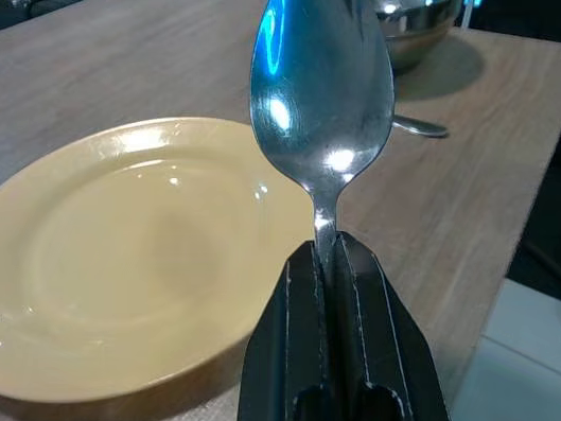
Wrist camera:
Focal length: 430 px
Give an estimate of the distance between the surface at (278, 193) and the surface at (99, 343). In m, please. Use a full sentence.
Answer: In the real scene, the surface at (278, 193) and the surface at (99, 343) are separated by 0.114 metres, point to point.
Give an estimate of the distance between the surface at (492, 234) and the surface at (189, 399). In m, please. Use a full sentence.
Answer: In the real scene, the surface at (492, 234) and the surface at (189, 399) are separated by 0.168 metres, point to point.
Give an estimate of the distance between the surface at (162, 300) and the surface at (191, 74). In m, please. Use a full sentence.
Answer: In the real scene, the surface at (162, 300) and the surface at (191, 74) are separated by 0.256 metres, point to point.
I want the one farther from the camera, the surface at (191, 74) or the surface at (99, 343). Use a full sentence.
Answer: Out of the surface at (191, 74) and the surface at (99, 343), the one further from the camera is the surface at (191, 74).
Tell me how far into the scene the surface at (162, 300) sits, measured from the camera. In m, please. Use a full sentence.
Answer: From the lens, the surface at (162, 300) is about 0.202 metres away.
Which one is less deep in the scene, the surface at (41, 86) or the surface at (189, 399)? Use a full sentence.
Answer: Of the surface at (41, 86) and the surface at (189, 399), the shallower in depth is the surface at (189, 399).
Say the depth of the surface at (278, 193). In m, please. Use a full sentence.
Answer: From the lens, the surface at (278, 193) is about 0.240 metres away.
